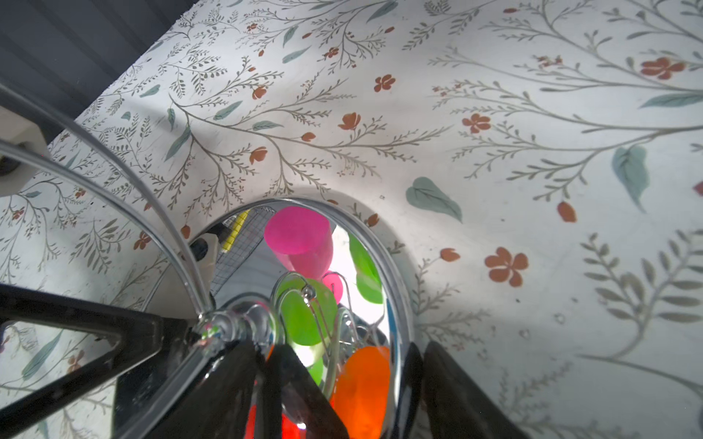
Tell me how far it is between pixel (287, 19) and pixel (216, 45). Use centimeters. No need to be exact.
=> 10
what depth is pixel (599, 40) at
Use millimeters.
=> 146
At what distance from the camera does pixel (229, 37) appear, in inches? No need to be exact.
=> 12
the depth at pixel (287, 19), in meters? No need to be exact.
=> 0.28
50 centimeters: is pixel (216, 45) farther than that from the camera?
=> No.
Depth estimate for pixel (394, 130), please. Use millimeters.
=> 162
